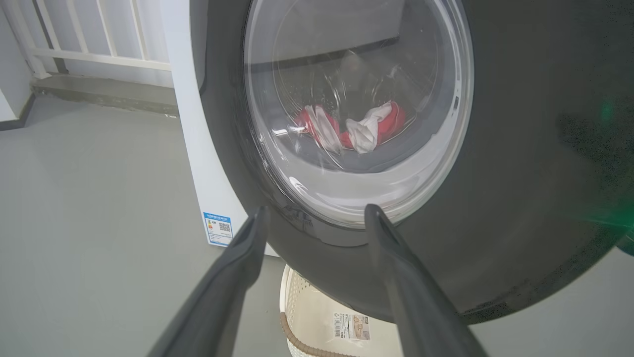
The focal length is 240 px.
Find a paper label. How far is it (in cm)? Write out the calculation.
Location: (350, 324)
Opposite edges: (334, 325), (369, 328)
Span in pixels = sqrt((369 - 334)**2 + (328 - 325)**2) = 35 px
Actual span ~ 7.7 cm
Distance from the camera = focal length * actual span / span in pixels = 240 * 7.7 / 35 = 52.8 cm
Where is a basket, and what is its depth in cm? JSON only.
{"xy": [329, 331], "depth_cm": 49.9}
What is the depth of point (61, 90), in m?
1.15
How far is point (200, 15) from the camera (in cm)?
30.2
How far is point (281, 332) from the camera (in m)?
0.50
